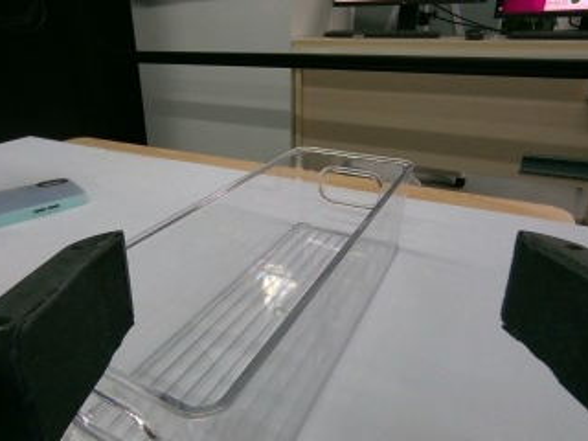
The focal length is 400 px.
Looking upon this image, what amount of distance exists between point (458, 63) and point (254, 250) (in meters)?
0.90

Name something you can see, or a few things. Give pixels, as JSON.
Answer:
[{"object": "clear tray", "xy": [278, 304]}]

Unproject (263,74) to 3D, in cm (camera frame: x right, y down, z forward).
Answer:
(-11.4, -54.9, 149.4)

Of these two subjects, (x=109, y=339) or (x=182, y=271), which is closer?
(x=109, y=339)

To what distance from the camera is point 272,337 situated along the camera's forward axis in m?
0.13

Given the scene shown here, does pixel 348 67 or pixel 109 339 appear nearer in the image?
pixel 109 339

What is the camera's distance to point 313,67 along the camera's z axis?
1117 millimetres

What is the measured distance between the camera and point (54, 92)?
1.38 m

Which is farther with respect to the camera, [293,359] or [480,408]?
[480,408]

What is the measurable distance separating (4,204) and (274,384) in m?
0.39

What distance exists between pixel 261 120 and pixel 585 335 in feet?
5.17

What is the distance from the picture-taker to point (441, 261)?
313 mm

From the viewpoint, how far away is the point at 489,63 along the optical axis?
959 mm

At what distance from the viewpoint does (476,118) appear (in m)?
1.28

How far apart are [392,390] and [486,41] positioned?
4.133 feet

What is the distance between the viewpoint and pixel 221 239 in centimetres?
26.2

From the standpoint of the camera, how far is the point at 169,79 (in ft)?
5.52

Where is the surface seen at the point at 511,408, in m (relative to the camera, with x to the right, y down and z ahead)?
(0.104, 0.090, 0.193)
